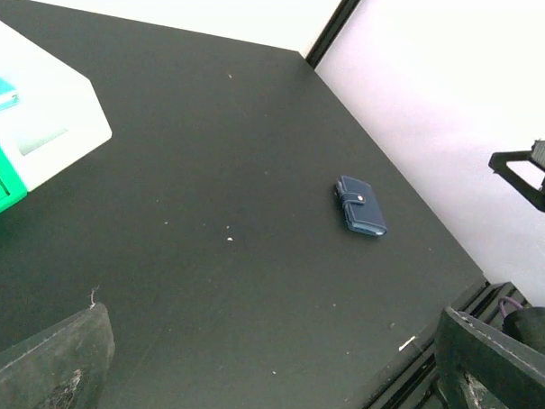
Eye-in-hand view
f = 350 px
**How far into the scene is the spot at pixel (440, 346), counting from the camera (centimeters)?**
9.3

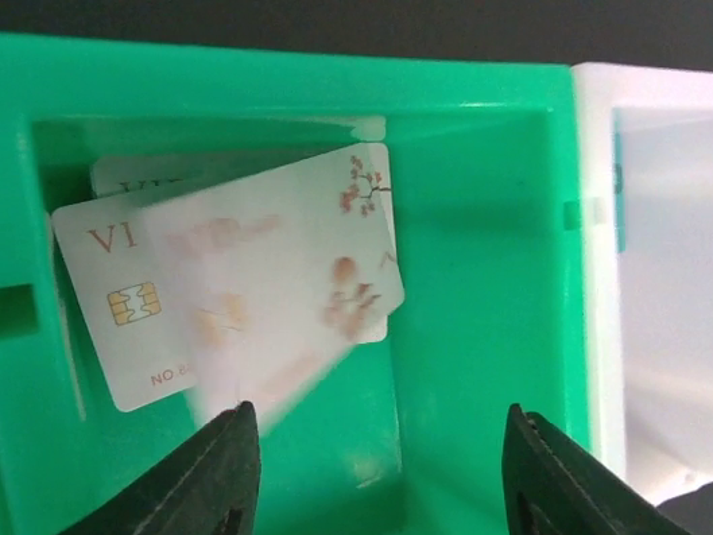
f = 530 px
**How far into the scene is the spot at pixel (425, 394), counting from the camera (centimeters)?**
18.0

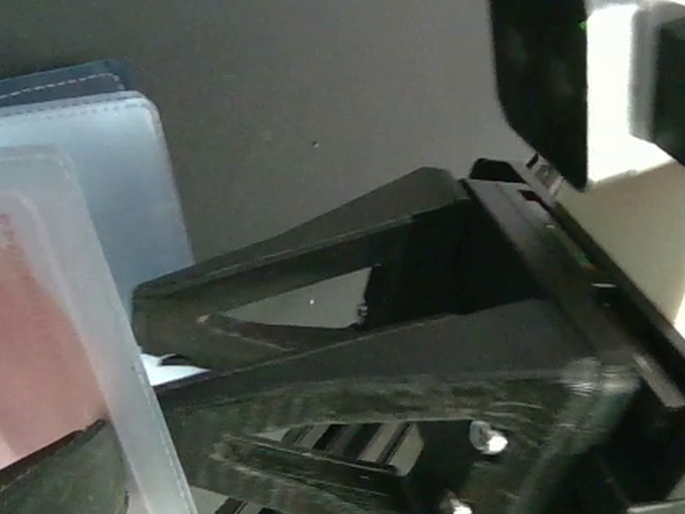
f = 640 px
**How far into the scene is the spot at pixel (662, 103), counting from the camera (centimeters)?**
10.0

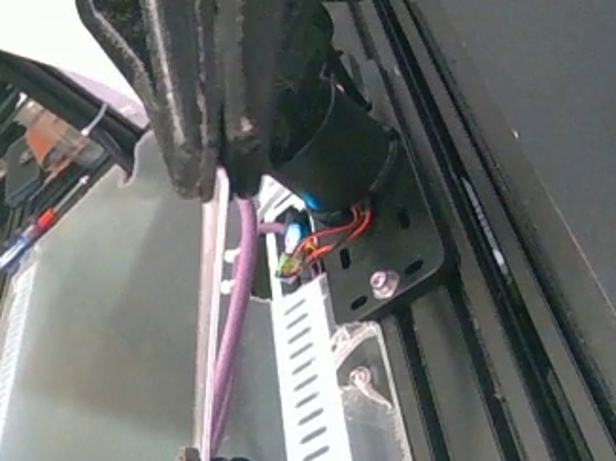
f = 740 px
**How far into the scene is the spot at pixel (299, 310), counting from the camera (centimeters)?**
43.6

